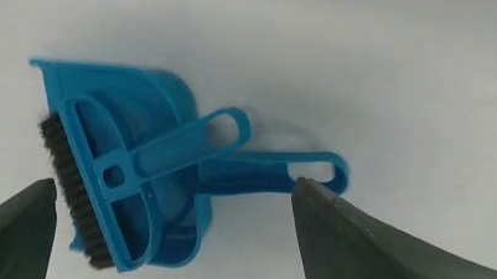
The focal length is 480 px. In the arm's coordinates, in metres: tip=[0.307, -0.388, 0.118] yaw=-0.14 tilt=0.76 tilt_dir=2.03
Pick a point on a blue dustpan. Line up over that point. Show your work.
Blue dustpan: pixel (153, 166)
Going straight down, the gripper lands at: (278, 104)
Offset right in the image ≈ -0.058 m
Offset up in the image ≈ -0.033 m
Image right, in the arm's axes = (cos(yaw), sin(yaw)) = (cos(-0.14), sin(-0.14)) = (0.990, -0.140)
Image up, in the arm's axes = (-sin(yaw), cos(yaw)) = (0.140, 0.990)
Move = offset right × image right + offset up × image up = -0.058 × (0.990, -0.140) + (-0.033) × (0.140, 0.990) = (-0.062, -0.025) m
Target = tip + move = (0.307, -0.388) + (-0.062, -0.025) = (0.245, -0.413) m
Distance to move = √((-0.062)² + (-0.025)²) = 0.067 m
Lined up before moving (within 0.02 m)? 0.067 ≥ 0.02, so no
